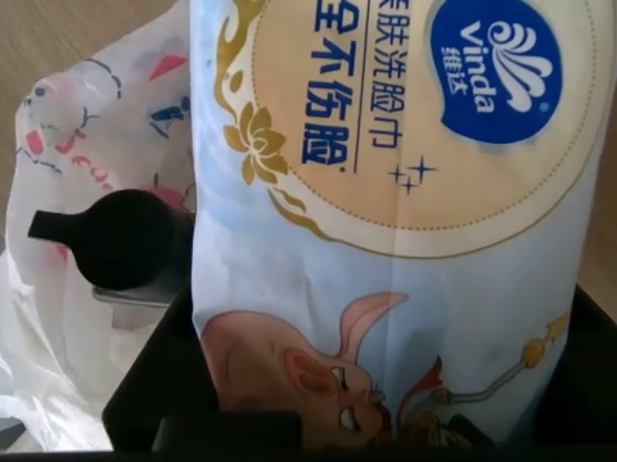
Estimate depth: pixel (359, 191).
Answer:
6.2 centimeters
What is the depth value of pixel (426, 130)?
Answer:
6.1 centimeters
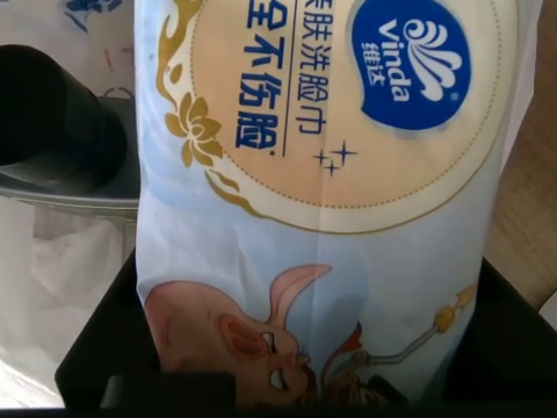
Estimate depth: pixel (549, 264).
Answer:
22.0 centimeters
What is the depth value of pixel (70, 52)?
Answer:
19.8 centimeters
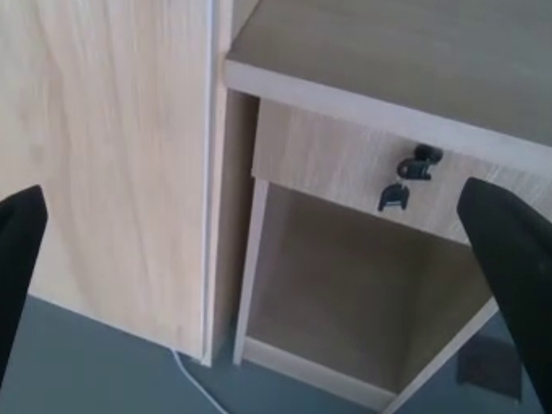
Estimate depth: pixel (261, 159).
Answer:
52.6 centimeters
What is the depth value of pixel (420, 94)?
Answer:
42.8 centimeters
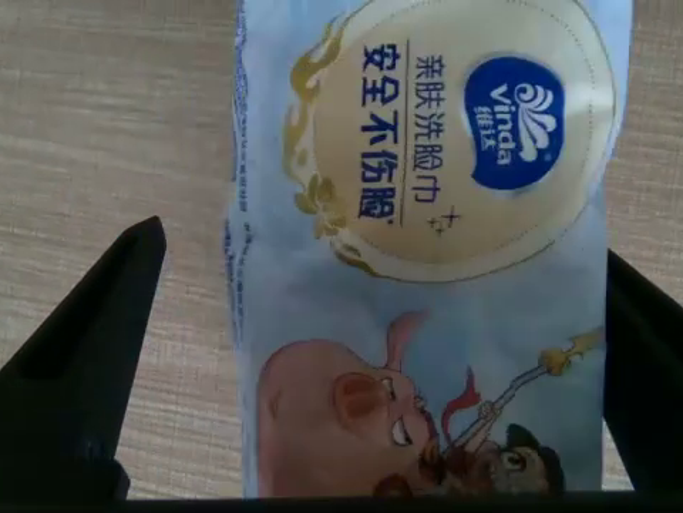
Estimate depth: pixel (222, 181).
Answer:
18.7 centimeters
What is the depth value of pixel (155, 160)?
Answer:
18.8 centimeters
